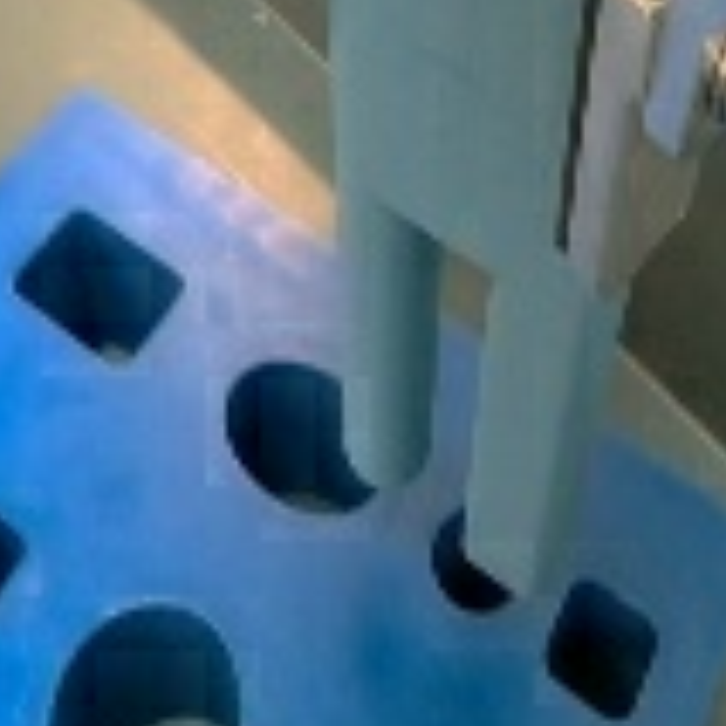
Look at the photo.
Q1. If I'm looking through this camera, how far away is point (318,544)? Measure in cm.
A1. 26.5 centimetres.

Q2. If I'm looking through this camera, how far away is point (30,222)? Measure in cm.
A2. 31.3 centimetres.

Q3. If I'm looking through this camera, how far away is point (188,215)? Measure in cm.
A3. 31.4 centimetres.

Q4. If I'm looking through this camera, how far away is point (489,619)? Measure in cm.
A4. 25.5 centimetres.

